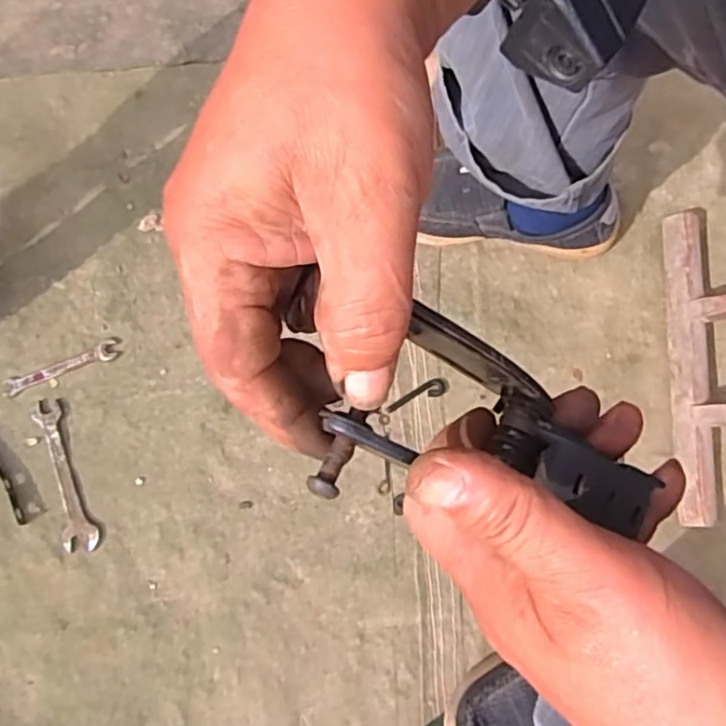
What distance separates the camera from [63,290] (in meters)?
0.68

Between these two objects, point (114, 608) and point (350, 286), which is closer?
point (350, 286)

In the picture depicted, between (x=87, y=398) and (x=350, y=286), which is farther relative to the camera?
(x=87, y=398)

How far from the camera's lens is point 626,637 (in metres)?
0.17

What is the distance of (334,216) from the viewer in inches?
6.48

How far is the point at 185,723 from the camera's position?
1.897 ft

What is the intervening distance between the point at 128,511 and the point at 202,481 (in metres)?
0.07

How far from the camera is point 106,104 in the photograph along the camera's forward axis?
0.74 meters

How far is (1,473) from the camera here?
0.63 metres

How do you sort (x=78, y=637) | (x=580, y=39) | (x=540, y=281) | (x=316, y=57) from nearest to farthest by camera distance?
(x=316, y=57) → (x=580, y=39) → (x=78, y=637) → (x=540, y=281)

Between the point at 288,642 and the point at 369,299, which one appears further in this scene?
the point at 288,642

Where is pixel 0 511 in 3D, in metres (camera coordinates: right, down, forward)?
(-0.341, 0.140, 0.617)

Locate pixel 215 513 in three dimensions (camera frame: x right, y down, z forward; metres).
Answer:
(-0.142, 0.145, 0.630)

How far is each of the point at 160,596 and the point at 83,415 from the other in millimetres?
190

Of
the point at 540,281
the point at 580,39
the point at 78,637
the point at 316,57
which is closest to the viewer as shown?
the point at 316,57

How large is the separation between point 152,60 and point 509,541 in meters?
0.75

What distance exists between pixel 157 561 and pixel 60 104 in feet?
1.66

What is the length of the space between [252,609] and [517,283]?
424 millimetres

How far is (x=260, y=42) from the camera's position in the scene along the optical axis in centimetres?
16.6

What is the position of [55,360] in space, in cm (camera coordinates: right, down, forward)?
(-30.7, -0.2, 65.7)

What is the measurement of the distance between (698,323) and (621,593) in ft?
1.89

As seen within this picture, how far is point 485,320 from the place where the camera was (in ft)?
2.28

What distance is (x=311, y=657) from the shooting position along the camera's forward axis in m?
0.60
